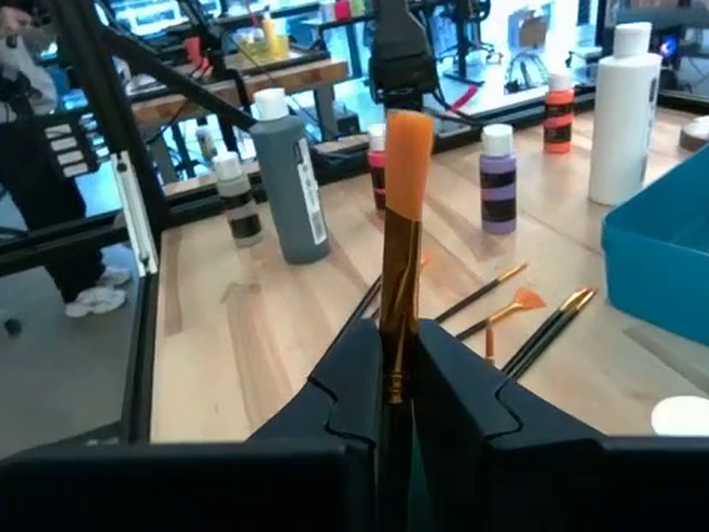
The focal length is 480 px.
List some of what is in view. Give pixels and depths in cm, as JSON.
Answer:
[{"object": "orange-bristled brush", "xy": [398, 296], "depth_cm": 9.6}]

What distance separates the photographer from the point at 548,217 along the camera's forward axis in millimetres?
474

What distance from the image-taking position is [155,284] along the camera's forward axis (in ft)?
1.616

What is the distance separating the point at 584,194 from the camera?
0.504 meters

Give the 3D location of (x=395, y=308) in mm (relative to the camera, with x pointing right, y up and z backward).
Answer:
(8, -8, -97)

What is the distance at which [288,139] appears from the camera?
16.32 inches

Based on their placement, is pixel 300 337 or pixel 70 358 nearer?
pixel 300 337

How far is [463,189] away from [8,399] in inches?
70.25

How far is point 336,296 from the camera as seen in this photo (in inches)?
16.56

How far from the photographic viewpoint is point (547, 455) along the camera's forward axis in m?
0.045

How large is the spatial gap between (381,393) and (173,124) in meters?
1.665

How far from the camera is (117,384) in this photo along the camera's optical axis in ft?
5.285

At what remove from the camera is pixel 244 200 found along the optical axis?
50.8 centimetres

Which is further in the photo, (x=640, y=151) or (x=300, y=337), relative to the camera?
(x=640, y=151)

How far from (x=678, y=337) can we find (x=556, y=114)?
0.361 m

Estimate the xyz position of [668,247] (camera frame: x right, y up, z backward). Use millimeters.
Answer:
(190, 11, -287)

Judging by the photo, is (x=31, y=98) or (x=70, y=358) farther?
(x=70, y=358)

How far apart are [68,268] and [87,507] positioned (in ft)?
7.667
